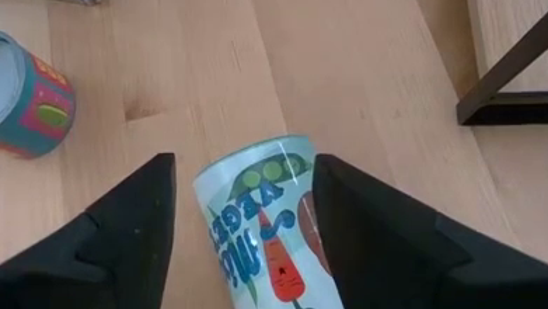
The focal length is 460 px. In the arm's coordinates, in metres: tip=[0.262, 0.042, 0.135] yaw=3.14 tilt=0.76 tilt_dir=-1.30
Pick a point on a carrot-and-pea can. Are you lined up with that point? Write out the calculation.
Carrot-and-pea can: at (252, 187)
Going straight down, the gripper lands at: (284, 220)
Gap right in the picture ≈ -0.012 m
Gap up in the picture ≈ 0.014 m
Picture right, in the arm's axes = (cos(yaw), sin(yaw)) = (cos(3.14), sin(3.14)) = (-1.000, 0.002)
Picture up, in the arm's axes = (-sin(yaw), cos(yaw)) = (-0.002, -1.000)
Move = gap right · picture right + gap up · picture up = -0.012 · (-1.000, 0.002) + 0.014 · (-0.002, -1.000) = (0.012, -0.014) m
New position = tip + move = (0.262, 0.042) + (0.012, -0.014) = (0.274, 0.028) m
Distance to move = √(0.012² + (-0.014)²) = 0.018 m
Lined up (within 0.02 m)? 0.018 < 0.02, so yes
